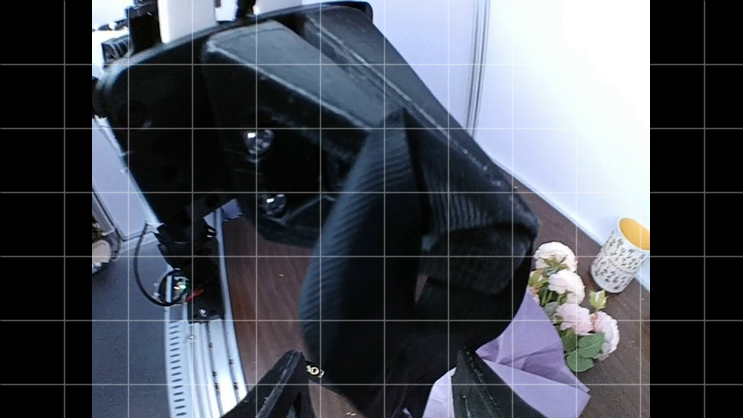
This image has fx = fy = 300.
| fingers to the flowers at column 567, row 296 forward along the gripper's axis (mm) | 226 |
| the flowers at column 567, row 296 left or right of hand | right |
